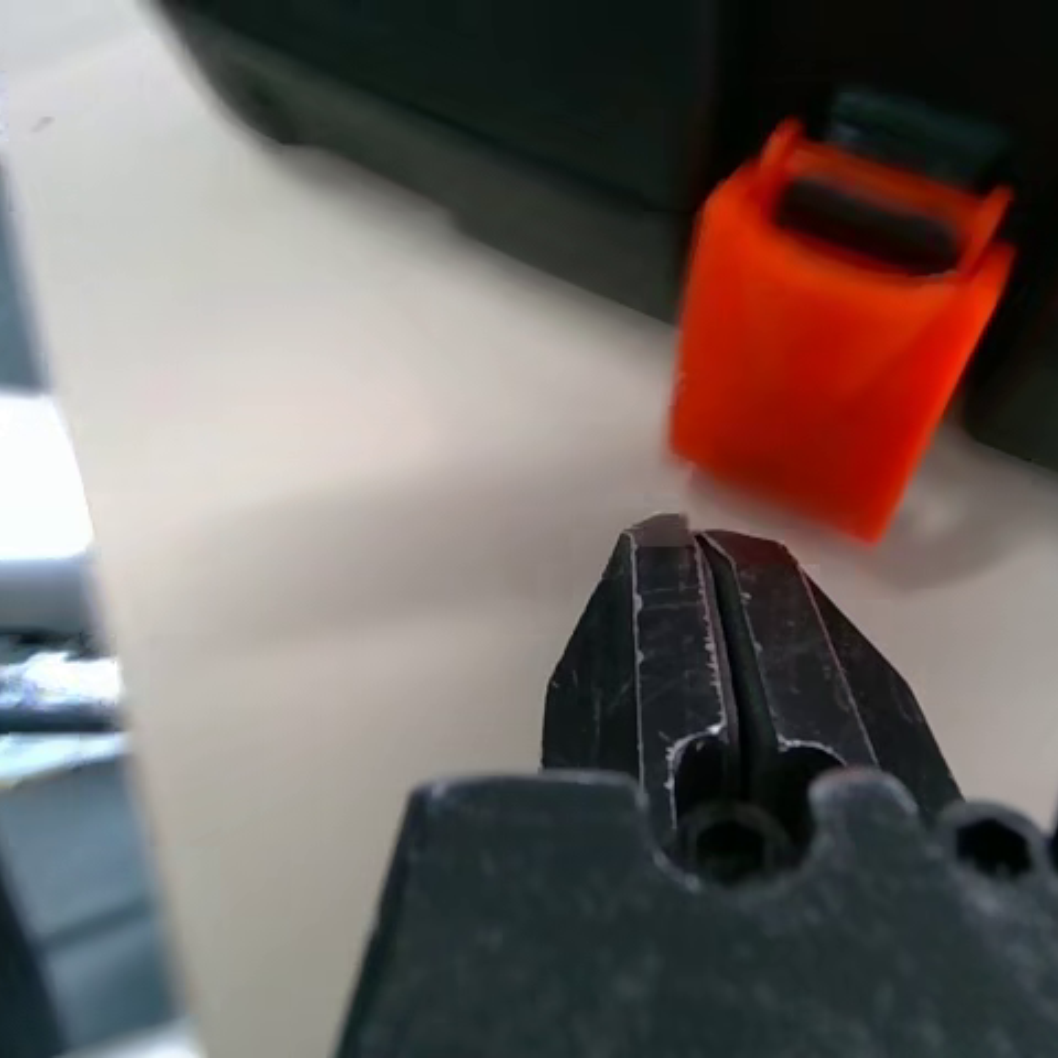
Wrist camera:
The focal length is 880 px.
Query: Before I do anything, I need to know how wide the small orange plastic latch near (838, 331) is.
Result: Best guess: 1.1 inches.
Query: Find the depth of the small orange plastic latch near (838, 331).
Result: Looks like 3.1 inches.
